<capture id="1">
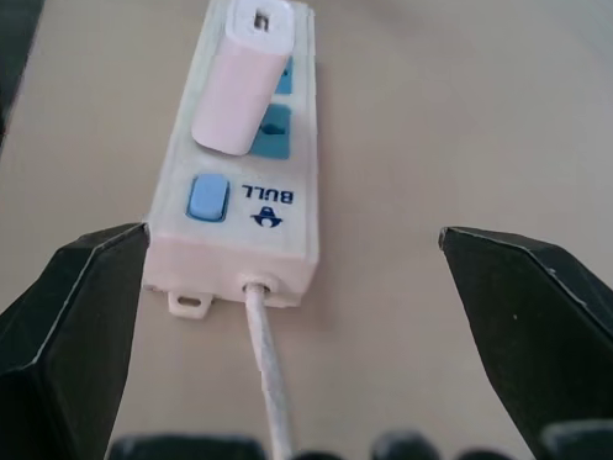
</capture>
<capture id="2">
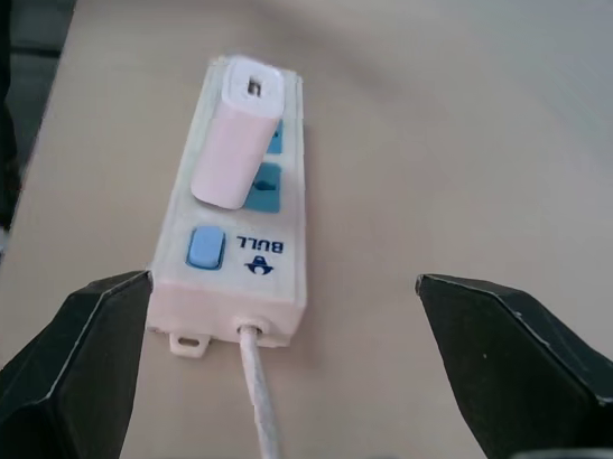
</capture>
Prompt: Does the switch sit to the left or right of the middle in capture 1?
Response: Left

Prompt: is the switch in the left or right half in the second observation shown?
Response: Left

